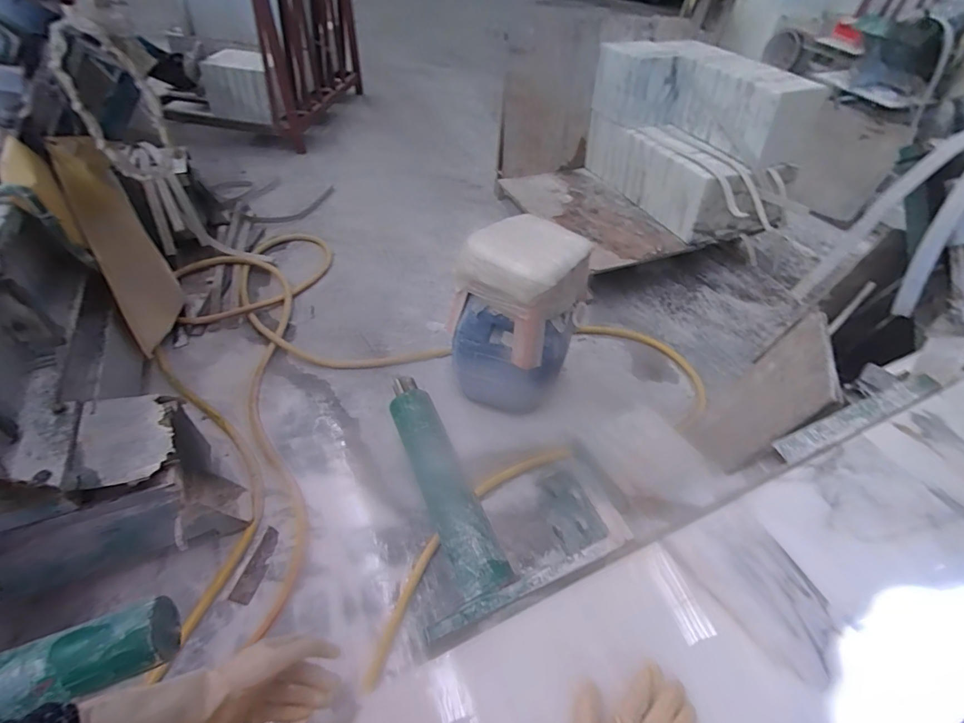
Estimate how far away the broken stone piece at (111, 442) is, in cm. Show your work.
Edges: (73, 450), (174, 450)
True size ≈ 24.7 cm
Size in pixels = 174 − 73 = 101 px
Focal length ≈ 430 px
Distance from the camera = focal length × true size ÷ size in pixels = 430 × 24.7 ÷ 101 = 105.2 cm
